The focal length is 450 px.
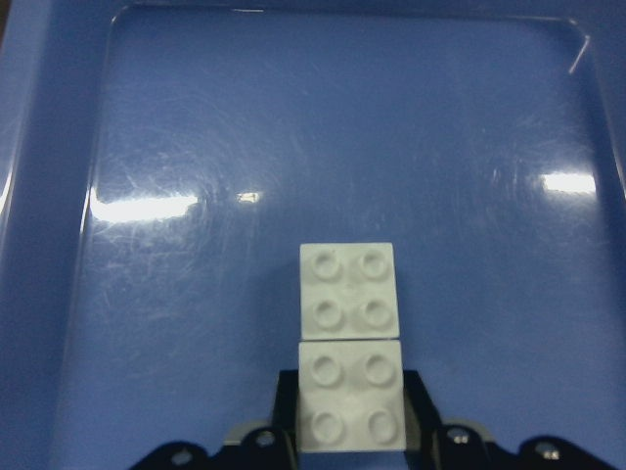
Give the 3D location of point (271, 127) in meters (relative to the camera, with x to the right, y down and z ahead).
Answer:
(-0.018, -0.044, 0.188)

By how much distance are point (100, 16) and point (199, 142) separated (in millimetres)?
71

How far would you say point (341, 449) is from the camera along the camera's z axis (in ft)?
0.44

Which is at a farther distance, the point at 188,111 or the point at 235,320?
the point at 188,111

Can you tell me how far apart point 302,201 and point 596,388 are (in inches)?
5.08

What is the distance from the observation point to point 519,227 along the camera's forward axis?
0.597 feet

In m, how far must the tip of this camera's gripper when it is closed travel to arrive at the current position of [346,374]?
0.02

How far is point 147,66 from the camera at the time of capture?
193 millimetres

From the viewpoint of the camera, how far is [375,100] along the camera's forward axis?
195mm

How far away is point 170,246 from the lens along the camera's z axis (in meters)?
0.17

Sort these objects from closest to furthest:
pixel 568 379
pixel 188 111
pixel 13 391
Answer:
pixel 13 391 → pixel 568 379 → pixel 188 111

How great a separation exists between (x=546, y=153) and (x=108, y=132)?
181mm

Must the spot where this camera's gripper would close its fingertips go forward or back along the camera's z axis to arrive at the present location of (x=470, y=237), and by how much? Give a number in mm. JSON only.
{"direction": "forward", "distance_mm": 19}

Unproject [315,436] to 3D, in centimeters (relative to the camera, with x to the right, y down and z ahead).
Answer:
(0.0, 5.9, 13.4)

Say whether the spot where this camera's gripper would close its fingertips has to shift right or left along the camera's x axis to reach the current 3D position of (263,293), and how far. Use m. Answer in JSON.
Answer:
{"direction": "left", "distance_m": 0.031}

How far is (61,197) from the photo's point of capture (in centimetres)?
16.5

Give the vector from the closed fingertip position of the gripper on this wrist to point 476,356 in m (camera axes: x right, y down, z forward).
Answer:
(0.048, -0.013, 0.007)

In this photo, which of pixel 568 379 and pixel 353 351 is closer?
pixel 353 351

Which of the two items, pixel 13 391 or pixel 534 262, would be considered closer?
pixel 13 391

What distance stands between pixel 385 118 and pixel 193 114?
80mm

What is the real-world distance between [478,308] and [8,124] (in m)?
0.18

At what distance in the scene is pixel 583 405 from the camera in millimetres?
164

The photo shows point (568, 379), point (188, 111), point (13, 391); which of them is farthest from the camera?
point (188, 111)

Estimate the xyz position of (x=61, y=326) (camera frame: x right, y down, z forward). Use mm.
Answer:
(-89, 32, 159)

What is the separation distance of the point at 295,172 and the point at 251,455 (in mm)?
109

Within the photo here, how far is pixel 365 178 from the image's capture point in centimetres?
18.4

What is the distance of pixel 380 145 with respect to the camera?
189mm
